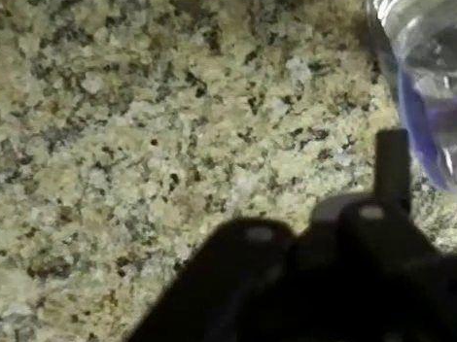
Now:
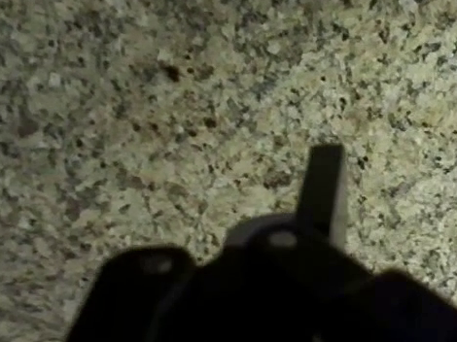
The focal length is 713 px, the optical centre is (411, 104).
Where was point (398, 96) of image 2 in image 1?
[253, 189]
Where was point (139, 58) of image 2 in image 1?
out of view
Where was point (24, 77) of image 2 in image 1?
out of view
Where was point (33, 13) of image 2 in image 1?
out of view
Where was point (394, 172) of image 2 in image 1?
hidden
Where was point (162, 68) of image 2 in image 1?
out of view
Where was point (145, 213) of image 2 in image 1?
out of view
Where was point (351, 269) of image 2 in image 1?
on the gripper
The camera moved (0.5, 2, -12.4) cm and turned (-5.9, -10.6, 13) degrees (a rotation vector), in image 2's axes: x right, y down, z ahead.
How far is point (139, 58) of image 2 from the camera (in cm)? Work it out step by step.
In image 1: out of view, so can't triangulate
Depth by eye ≈ 46.5 cm
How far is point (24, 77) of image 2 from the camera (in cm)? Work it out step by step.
In image 1: out of view, so can't triangulate
Depth by eye ≈ 46.6 cm
